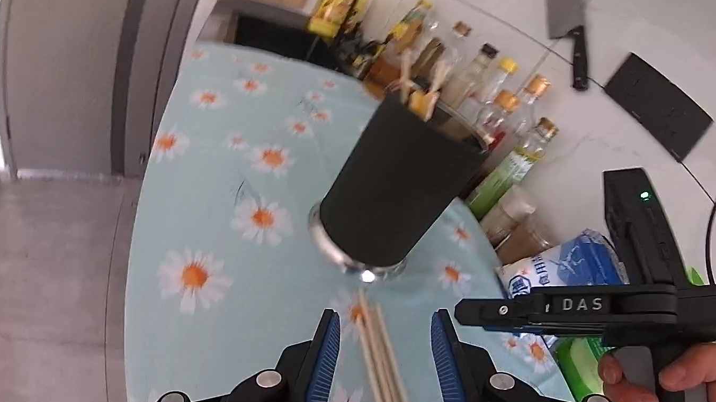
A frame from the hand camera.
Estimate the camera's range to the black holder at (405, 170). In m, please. About 0.256 meters.
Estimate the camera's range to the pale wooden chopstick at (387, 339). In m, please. About 0.289 meters.
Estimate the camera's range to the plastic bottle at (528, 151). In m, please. About 0.468 meters.
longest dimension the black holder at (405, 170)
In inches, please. I'd say 7.8 inches.
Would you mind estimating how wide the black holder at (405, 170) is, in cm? 9.8 centimeters wide.
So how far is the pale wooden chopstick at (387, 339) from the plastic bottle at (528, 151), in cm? The distance is about 36.5 centimeters.
